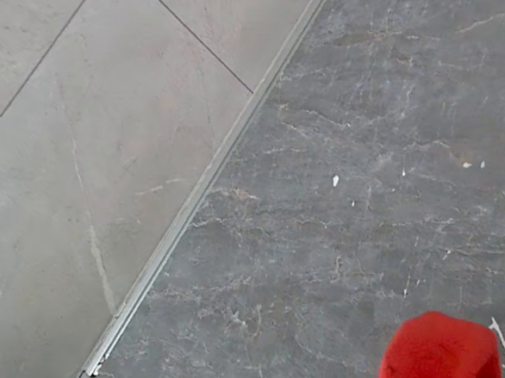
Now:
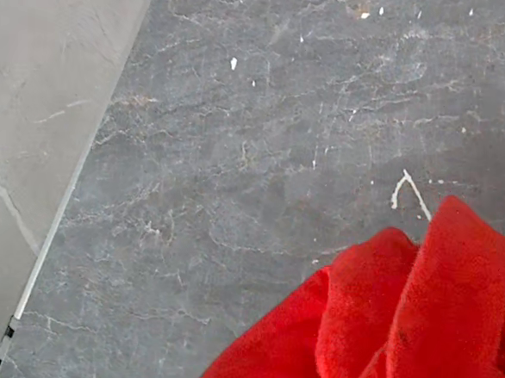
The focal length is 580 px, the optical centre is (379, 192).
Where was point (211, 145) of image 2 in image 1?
[306, 252]
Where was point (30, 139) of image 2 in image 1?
[130, 208]
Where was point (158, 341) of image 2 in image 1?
out of view
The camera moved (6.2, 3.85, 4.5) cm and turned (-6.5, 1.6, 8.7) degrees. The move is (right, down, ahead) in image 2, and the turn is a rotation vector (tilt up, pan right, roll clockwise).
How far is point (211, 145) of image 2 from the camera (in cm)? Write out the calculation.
In image 1: (306, 252)
Lens distortion: small
Without the rotation = (306, 252) rotated by (6.5, -1.6, -8.7) degrees = (295, 198)
Disparity in x = 295 - 211 = 84 px
Pixels from centre = 295 - 379 = -84 px
Depth = (focal length * move right - pixels from centre * move ahead) / disparity = (580 * 6.2 - (-84) * 4.5) / 84 = (3596 - (-378)) / 84 = 3974 / 84 = 47.3 cm
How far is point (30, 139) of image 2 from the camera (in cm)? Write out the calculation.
In image 1: (130, 208)
Lens distortion: small
Without the rotation = (130, 208) rotated by (6.5, -1.6, -8.7) degrees = (111, 181)
Disparity in x = 111 - 30 = 81 px
Pixels from centre = 111 - 379 = -268 px
Depth = (focal length * move right - pixels from centre * move ahead) / disparity = (580 * 6.2 - (-268) * 4.5) / 81 = (3596 - (-1206)) / 81 = 4802 / 81 = 59.3 cm
